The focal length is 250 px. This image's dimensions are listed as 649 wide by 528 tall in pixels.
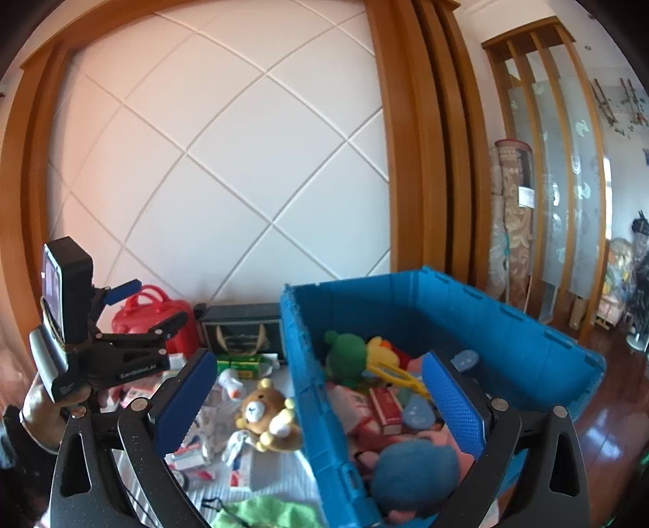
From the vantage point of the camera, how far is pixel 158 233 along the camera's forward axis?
759 mm

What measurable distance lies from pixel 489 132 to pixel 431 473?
147.1cm

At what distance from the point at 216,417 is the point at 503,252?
1268 millimetres

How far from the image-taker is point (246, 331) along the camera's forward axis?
72.0 cm

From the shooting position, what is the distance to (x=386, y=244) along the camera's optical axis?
0.964m

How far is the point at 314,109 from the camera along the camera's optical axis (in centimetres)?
76.5

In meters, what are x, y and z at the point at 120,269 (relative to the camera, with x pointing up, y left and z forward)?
(0.027, 0.774, 0.748)

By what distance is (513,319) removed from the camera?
0.349 m

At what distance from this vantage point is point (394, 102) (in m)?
0.710

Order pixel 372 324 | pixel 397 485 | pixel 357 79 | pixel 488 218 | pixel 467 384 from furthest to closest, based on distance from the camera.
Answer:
1. pixel 488 218
2. pixel 357 79
3. pixel 372 324
4. pixel 397 485
5. pixel 467 384

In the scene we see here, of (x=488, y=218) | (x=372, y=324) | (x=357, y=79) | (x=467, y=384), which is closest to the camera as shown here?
(x=467, y=384)

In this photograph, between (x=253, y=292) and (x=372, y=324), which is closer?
(x=372, y=324)

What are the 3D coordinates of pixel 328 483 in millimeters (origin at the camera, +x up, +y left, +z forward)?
(-165, -8, 150)

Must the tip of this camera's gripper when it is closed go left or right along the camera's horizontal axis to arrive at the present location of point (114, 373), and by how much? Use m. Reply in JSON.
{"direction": "left", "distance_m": 0.162}

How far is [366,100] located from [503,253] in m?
0.893

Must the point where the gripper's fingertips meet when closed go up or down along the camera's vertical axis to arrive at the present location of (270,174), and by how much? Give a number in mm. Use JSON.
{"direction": "up", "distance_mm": 388}

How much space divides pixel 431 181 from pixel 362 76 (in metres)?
0.511

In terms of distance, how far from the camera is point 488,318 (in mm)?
414

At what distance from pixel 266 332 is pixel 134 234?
615mm

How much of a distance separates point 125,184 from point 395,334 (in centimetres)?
106.4

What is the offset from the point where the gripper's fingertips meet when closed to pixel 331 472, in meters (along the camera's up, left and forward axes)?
(-0.122, -0.008, 0.028)

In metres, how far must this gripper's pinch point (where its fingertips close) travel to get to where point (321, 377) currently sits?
0.162

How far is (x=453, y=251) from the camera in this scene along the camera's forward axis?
2.899 feet

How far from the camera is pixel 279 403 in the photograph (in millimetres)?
479

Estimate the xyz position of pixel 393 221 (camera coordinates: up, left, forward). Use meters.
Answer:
(0.196, -0.264, 0.855)

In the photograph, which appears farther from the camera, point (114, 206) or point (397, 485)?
point (114, 206)

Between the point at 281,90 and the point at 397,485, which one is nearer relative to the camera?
the point at 397,485
